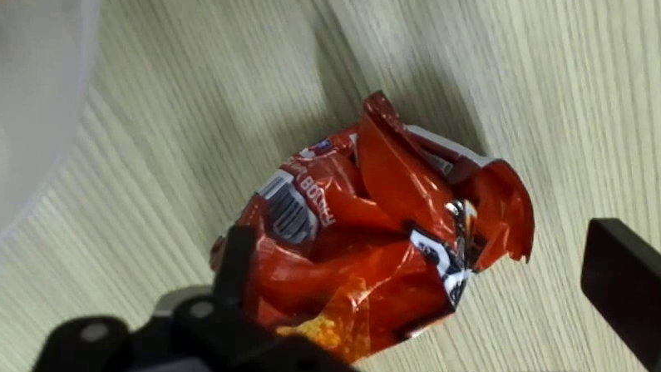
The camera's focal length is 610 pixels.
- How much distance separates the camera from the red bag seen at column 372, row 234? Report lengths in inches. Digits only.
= 8.9
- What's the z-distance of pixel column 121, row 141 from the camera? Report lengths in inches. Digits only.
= 9.7
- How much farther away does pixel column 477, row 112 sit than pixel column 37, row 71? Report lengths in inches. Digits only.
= 1.5
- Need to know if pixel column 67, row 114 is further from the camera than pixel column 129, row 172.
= no
